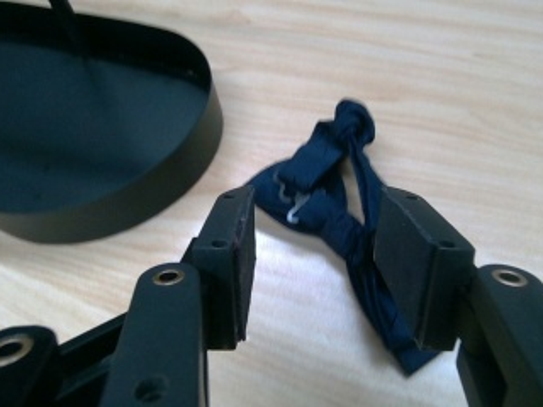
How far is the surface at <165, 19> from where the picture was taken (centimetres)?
about 31.8 centimetres
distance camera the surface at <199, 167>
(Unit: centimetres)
about 20.2 centimetres
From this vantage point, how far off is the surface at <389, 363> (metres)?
about 0.142 metres
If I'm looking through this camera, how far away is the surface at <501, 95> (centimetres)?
about 22.1 centimetres
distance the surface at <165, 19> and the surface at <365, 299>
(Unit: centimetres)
about 29.3 centimetres
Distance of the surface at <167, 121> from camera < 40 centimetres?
yes
